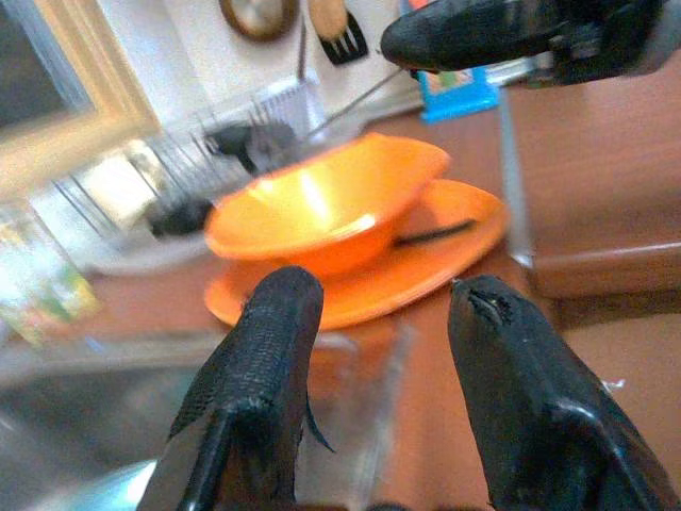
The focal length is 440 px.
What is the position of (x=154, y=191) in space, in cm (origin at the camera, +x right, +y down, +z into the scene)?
(-24.3, -8.6, 54.7)

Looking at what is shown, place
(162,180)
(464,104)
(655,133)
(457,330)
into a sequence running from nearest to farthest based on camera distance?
(457,330)
(655,133)
(162,180)
(464,104)

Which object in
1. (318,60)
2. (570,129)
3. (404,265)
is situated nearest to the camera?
(404,265)

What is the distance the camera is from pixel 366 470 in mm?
180

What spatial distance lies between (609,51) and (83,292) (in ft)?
1.589

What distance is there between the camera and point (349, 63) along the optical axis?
0.776m

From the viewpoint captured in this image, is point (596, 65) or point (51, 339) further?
point (51, 339)

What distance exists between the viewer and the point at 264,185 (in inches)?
15.85

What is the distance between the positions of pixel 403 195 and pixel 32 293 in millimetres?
374

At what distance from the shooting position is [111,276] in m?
0.509

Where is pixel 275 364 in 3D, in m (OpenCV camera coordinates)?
(-0.010, 0.016, 0.064)

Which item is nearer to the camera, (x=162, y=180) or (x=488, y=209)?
(x=488, y=209)

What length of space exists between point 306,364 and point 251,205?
0.315 meters

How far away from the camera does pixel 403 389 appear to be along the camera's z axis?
8.61 inches

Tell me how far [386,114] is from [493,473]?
0.766m

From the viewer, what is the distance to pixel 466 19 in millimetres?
191

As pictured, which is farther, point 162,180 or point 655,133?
point 162,180

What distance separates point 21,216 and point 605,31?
1.563ft

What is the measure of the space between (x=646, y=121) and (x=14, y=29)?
0.851 metres

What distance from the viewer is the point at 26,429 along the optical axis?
1.227 feet

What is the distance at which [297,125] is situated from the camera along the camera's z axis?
670 mm

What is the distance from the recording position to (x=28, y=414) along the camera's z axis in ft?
1.218

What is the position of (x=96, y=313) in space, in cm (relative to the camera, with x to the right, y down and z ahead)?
(-25.5, 5.7, 43.8)
